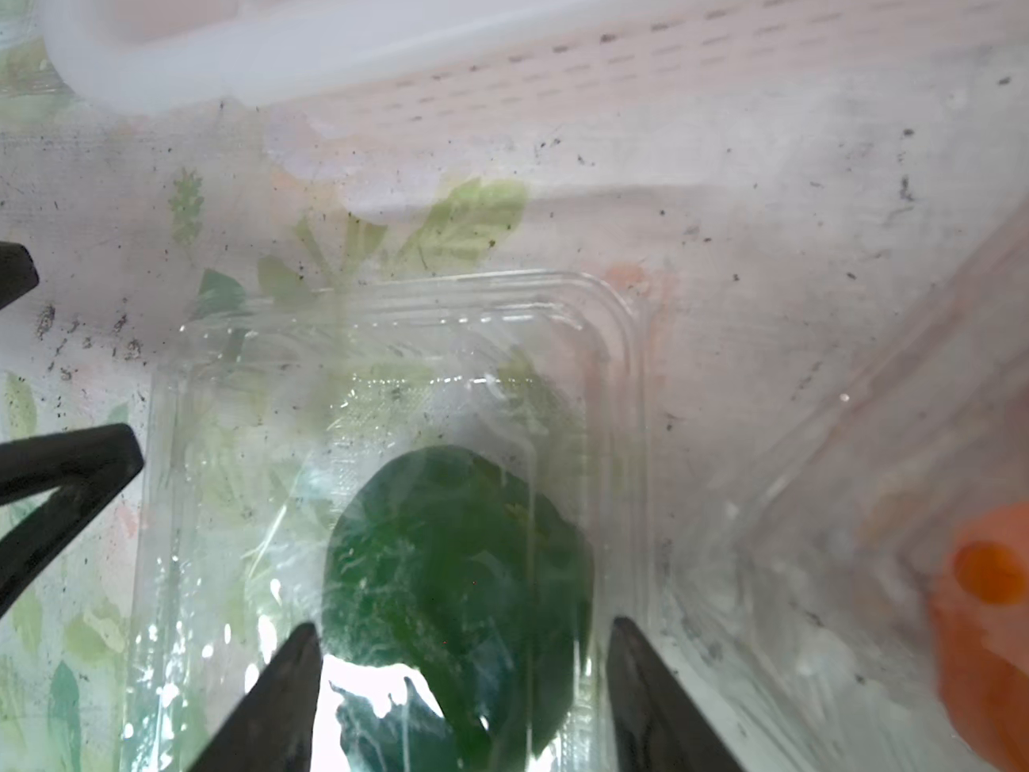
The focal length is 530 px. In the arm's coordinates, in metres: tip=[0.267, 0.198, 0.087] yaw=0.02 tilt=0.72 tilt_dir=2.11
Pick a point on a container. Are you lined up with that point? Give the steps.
Container: pixel (497, 366)
Spot straight below the gripper: (561, 548)
Offset right in the image: about -0.021 m
Offset up in the image: about 0.053 m
Image right, in the arm's axes = (cos(yaw), sin(yaw)) = (cos(0.02), sin(0.02)) = (1.000, 0.020)
Image up, in the arm's axes = (-sin(yaw), cos(yaw)) = (-0.020, 1.000)
Move = offset right * image right + offset up * image up = -0.021 * (1.000, 0.020) + 0.053 * (-0.020, 1.000) = (-0.022, 0.053) m
Target = tip + move = (0.267, 0.198) + (-0.022, 0.053) = (0.245, 0.251) m
Length of the move = sqrt((-0.022)^2 + 0.053^2) = 0.057 m
Lined up (within 0.02 m)? 0.057 >= 0.02, so no
